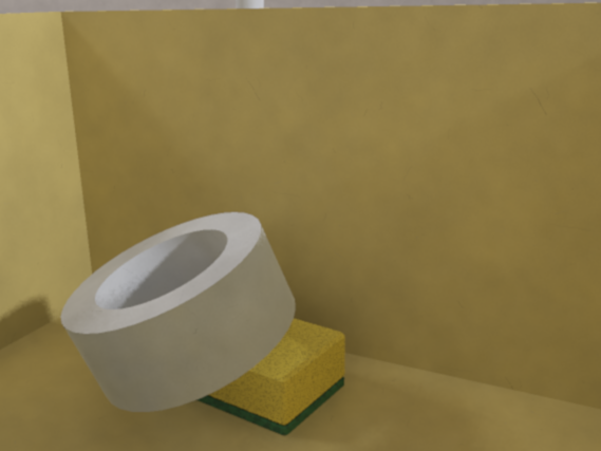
How far apart are point (x=64, y=113) and point (x=522, y=325) in real space, point to point?
roughly 33.9 cm
Find the distance between point (x=345, y=276) and the camera.
roughly 43.6 cm
what depth is point (x=466, y=162) at
roughly 38.1 cm
